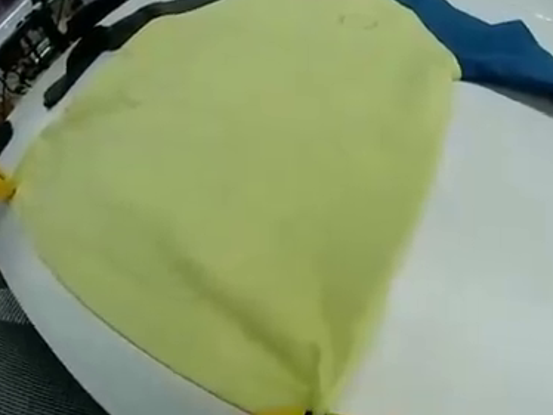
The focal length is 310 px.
(1) Give the depth of the surface at column 429, row 21 relative to the camera.
Solution: 22.5 centimeters
(2) Give the depth of the surface at column 463, row 231 relative to the camera.
Solution: 13.0 centimeters
(3) Give the depth of the surface at column 260, row 405 relative to the camera.
Solution: 11.0 centimeters
(4) Give the depth of the surface at column 394, row 132 relative to the camera.
Solution: 16.6 centimeters
(5) Give the depth of the surface at column 139, row 266 relative to the camera.
Solution: 15.7 centimeters
(6) Give the depth of the surface at column 139, row 377 relative to the camera.
Solution: 12.8 centimeters
